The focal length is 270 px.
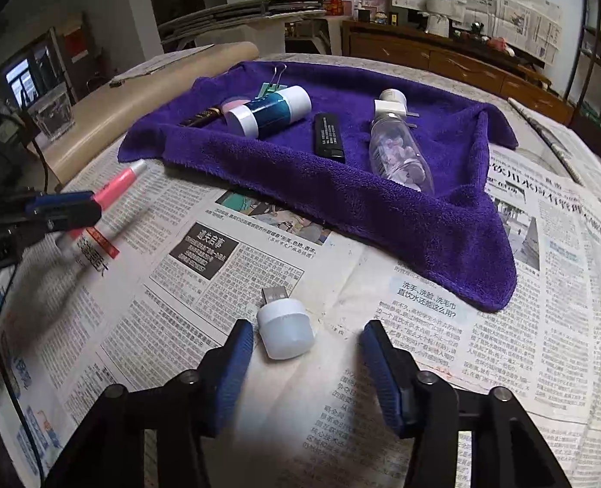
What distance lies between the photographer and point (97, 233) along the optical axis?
0.187m

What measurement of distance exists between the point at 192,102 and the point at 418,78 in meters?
0.362

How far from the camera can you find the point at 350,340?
0.121 metres

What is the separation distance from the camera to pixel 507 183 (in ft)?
0.610

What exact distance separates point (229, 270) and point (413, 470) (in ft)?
0.446

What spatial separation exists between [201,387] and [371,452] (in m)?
0.079

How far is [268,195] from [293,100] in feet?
0.359

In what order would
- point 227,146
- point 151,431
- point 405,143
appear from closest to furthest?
point 151,431 → point 405,143 → point 227,146

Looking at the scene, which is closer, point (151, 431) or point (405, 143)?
point (151, 431)

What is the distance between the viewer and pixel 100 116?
0.300 metres

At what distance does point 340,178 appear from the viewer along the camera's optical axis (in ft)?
0.466

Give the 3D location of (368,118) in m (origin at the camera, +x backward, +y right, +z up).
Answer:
(-0.244, 0.068, 0.129)

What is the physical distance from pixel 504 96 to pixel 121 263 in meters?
2.190

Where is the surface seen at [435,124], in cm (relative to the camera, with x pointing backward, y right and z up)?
(-22.4, 13.4, 12.3)

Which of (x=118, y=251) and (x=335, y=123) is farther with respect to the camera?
(x=335, y=123)

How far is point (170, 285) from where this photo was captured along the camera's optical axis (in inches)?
5.85

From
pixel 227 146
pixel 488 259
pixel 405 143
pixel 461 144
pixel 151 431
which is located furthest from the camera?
pixel 461 144

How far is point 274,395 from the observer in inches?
4.24

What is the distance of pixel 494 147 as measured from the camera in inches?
8.82

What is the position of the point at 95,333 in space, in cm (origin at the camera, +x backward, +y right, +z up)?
(-13.0, -13.6, -5.6)

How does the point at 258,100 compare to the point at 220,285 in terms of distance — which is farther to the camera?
the point at 258,100

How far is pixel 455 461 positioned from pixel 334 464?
6.9 cm

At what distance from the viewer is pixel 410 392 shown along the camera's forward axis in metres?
0.067
